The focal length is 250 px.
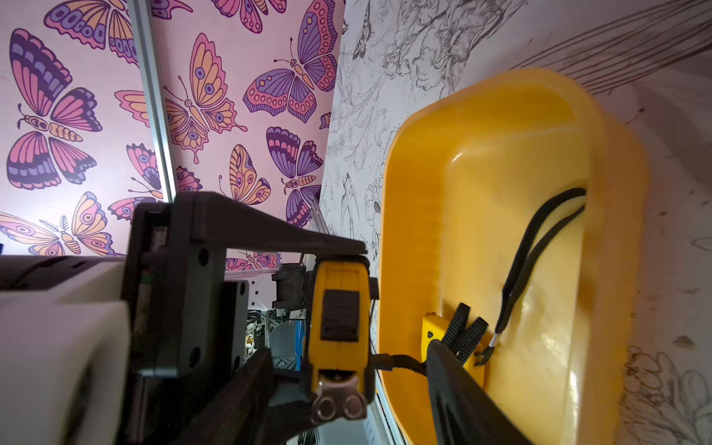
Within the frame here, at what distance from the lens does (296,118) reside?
0.673 m

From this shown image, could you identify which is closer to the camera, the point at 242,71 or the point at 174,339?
the point at 174,339

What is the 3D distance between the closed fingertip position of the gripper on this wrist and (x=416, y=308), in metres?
0.176

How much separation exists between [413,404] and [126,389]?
0.215 metres

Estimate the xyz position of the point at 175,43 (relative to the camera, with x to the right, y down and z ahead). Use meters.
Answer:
(-0.370, -0.344, 0.529)

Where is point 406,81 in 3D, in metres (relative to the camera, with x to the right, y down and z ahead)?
(0.072, -0.162, 0.317)

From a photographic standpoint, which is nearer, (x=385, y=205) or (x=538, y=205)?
(x=538, y=205)

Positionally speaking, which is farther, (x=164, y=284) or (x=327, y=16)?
(x=327, y=16)

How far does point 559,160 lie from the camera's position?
0.512 feet

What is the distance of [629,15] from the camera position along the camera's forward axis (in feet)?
0.422

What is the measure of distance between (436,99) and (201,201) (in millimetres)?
256

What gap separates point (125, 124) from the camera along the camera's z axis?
57.1cm

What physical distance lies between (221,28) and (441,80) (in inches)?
20.73

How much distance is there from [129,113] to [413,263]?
27.38 inches

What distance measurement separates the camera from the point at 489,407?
6.5cm

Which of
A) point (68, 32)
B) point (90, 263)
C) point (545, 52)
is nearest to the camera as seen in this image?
point (90, 263)

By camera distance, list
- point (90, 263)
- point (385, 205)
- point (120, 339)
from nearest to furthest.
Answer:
point (120, 339) → point (90, 263) → point (385, 205)

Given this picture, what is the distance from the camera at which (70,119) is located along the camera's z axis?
53.9 cm

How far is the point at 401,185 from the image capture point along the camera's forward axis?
23.8 centimetres

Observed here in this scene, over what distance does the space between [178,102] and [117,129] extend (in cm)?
14.9

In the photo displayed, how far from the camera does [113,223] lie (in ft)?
2.184

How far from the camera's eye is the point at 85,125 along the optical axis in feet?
1.809

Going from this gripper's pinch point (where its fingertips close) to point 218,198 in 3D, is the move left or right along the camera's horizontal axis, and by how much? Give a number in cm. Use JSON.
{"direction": "left", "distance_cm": 4.6}

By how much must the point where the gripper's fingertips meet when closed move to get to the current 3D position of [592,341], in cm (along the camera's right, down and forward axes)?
(9.6, -0.5, 0.4)

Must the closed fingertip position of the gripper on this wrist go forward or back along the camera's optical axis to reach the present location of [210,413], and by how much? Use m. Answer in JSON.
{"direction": "back", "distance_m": 0.031}

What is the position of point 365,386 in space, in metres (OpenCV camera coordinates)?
(0.006, 0.061, 0.098)

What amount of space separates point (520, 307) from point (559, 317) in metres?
0.025
